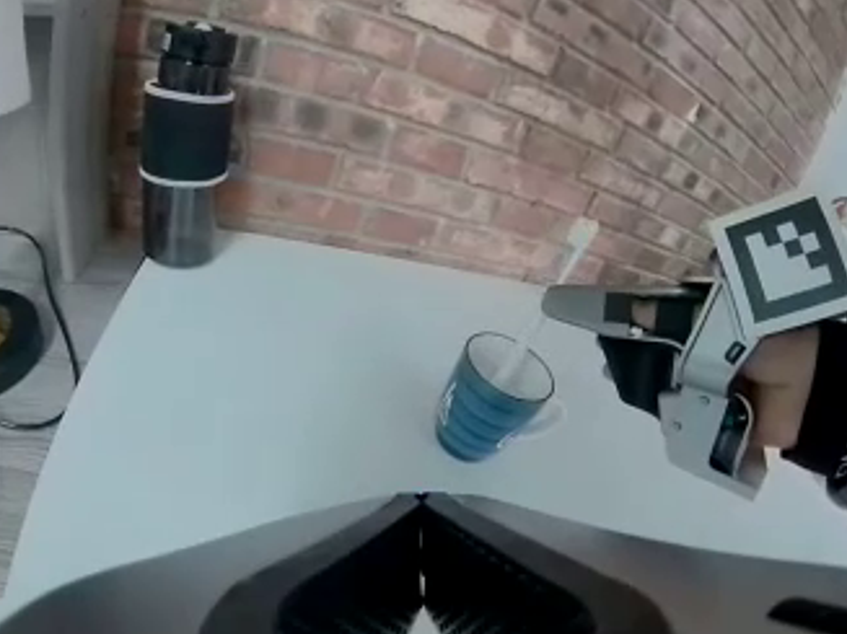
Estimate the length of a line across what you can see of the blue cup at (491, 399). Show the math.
Physical span ≈ 7.9 cm
Opposite edges: (466, 344), (509, 438)
Apparent span = √((509 − 466)² + (438 − 344)²) = 103 px
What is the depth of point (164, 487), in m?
0.225
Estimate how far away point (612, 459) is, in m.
0.401
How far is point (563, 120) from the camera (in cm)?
52.2
